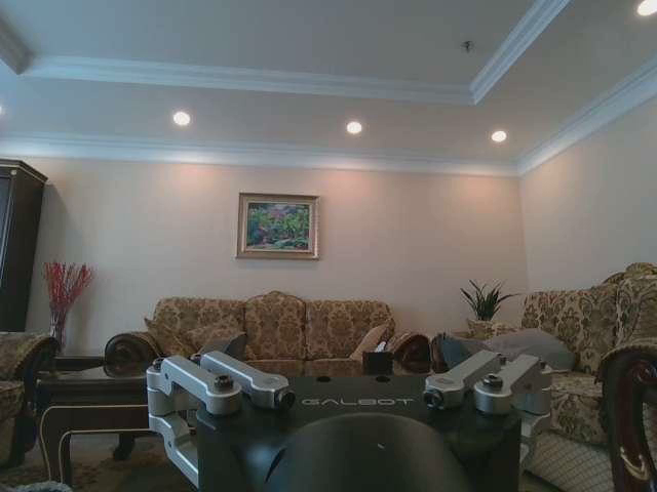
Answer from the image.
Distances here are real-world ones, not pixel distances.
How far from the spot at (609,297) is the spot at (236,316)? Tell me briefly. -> Straight line: 8.6 ft.
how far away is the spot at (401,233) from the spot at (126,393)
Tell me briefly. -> Straight line: 9.9 ft.
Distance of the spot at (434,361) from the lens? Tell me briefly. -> Maybe 9.0 ft.
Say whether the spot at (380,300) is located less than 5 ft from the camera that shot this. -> No.
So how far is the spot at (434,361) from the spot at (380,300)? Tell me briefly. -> Approximately 4.0 ft.
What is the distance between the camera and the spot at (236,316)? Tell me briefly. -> Roughly 11.2 ft.
